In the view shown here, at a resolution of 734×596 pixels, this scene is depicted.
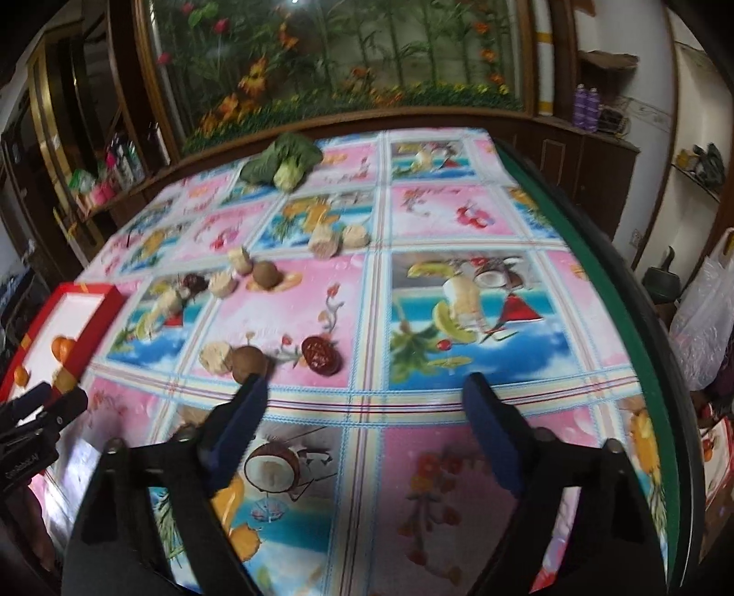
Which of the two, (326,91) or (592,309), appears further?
(326,91)

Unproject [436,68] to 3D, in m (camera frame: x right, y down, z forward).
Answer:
(0.322, -1.026, 0.891)

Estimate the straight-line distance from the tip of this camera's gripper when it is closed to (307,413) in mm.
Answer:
47

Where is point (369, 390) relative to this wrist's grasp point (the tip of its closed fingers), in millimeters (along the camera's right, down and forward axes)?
(2, 14, 25)

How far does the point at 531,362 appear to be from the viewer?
148 millimetres

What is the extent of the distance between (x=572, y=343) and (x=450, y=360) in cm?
8.9

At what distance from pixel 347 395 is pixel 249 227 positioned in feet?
0.841

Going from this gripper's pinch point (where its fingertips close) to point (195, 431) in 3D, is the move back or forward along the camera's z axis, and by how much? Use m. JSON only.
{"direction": "back", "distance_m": 0.062}

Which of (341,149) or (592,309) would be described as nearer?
(592,309)

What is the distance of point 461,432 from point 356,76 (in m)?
1.335

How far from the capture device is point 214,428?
70mm

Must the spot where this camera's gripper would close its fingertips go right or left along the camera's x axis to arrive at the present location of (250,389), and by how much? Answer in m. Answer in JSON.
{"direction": "left", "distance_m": 0.042}

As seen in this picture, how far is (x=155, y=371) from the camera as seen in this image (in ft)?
0.593

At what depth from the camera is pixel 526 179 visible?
1.095ft

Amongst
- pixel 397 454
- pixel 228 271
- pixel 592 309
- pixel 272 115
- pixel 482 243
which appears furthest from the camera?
pixel 272 115

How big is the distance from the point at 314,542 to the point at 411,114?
125.5cm

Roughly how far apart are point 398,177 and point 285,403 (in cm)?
32.7

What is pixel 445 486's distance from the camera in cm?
11.0

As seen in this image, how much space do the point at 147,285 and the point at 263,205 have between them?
193 mm

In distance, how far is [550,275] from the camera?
0.196 metres

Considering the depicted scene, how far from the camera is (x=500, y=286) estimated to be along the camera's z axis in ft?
0.642

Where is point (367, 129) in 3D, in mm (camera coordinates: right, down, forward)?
(15, -728, 1028)

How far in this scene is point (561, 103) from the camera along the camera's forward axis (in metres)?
0.853

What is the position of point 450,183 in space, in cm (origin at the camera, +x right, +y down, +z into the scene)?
(11.4, -15.6, 33.5)

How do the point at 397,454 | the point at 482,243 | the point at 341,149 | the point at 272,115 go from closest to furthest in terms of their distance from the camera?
the point at 397,454
the point at 482,243
the point at 341,149
the point at 272,115

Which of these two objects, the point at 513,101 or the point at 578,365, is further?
the point at 513,101

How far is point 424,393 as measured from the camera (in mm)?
149
